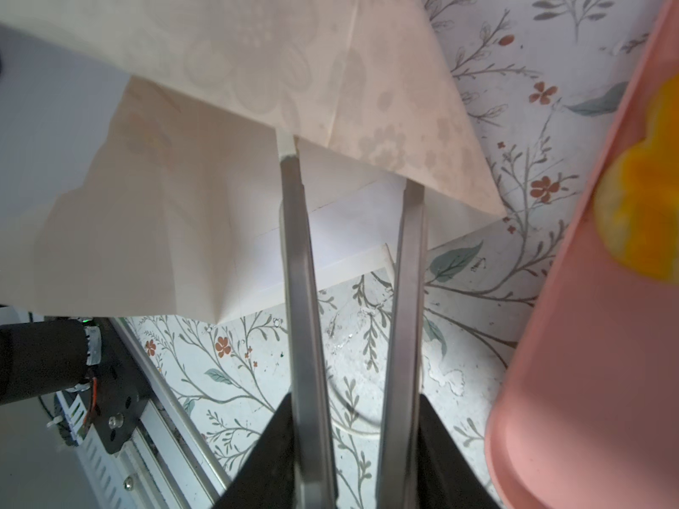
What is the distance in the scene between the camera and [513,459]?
0.135m

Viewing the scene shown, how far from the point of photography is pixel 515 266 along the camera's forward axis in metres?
0.145

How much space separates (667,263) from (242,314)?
24.1 cm

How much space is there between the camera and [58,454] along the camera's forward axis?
33.4cm

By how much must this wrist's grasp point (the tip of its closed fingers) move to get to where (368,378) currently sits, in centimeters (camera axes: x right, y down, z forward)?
(1.3, 2.3, 8.2)

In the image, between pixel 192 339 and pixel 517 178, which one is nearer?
pixel 517 178

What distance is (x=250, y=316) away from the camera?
0.743ft

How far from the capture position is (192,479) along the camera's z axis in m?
0.239

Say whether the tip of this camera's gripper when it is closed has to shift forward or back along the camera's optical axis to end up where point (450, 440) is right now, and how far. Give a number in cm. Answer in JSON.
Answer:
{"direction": "back", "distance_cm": 2.3}

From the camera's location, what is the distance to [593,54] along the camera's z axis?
136 millimetres

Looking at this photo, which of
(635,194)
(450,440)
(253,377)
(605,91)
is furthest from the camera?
(253,377)

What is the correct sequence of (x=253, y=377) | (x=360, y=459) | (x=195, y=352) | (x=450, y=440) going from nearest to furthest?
(x=450, y=440) → (x=360, y=459) → (x=253, y=377) → (x=195, y=352)

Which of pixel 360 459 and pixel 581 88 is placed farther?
pixel 360 459

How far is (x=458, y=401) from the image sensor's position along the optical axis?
0.152 metres

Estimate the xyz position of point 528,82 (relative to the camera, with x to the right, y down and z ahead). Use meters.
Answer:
(0.105, -0.089, 0.149)

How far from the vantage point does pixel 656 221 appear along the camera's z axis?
0.100 m

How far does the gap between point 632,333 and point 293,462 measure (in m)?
0.149

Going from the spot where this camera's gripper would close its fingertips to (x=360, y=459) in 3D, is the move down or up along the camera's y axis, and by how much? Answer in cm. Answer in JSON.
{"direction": "down", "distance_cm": 6.8}

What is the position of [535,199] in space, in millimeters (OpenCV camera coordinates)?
(104, -27, 143)

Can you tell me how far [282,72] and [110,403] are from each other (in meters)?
0.341

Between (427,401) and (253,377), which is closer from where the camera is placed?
(427,401)

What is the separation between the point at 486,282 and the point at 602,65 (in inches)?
4.65

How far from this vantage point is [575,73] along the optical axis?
0.139m

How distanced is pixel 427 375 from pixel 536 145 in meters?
0.133

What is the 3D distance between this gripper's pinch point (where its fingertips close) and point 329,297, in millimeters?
103

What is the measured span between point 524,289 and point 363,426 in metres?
0.120

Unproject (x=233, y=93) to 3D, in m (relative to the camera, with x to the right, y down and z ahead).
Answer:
(-0.021, -0.030, 0.057)
